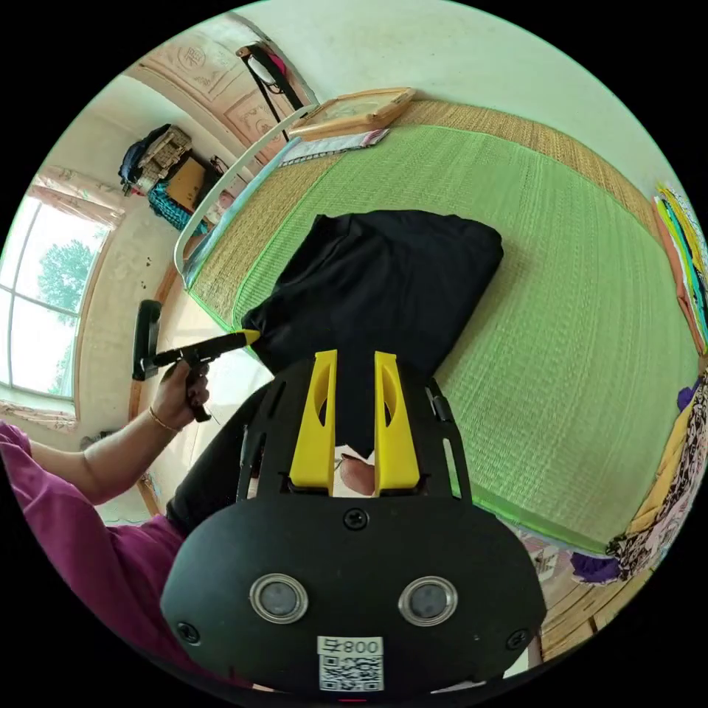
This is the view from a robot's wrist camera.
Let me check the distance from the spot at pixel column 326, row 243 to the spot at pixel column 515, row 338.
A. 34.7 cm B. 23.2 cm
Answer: A
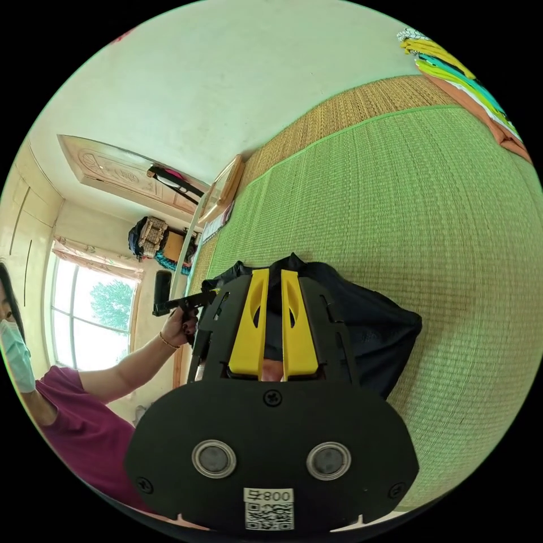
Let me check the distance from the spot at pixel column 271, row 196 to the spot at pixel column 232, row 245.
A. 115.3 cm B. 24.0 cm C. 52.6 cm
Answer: B
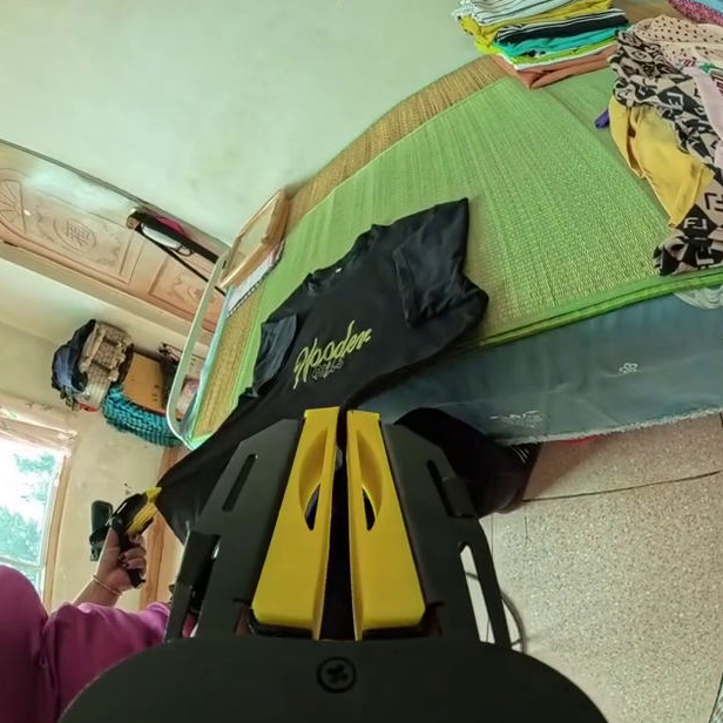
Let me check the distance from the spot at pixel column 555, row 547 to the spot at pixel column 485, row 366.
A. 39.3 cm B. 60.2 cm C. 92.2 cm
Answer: B
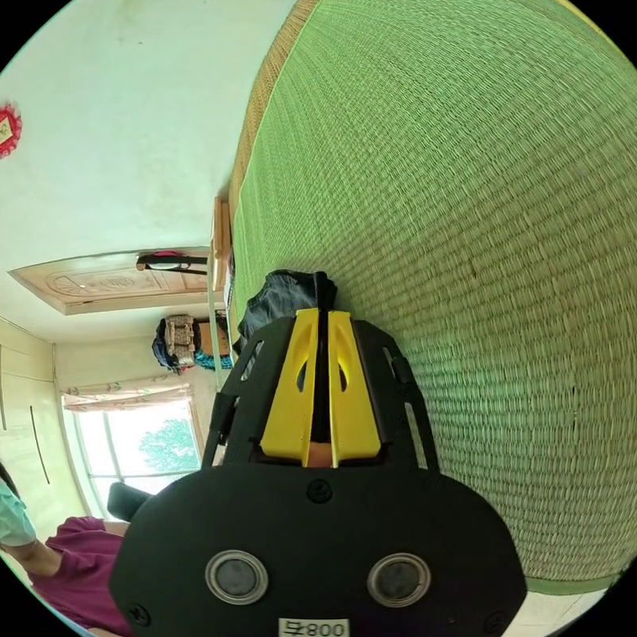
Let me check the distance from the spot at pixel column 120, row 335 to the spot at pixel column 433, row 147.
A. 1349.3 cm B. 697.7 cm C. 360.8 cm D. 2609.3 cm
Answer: C
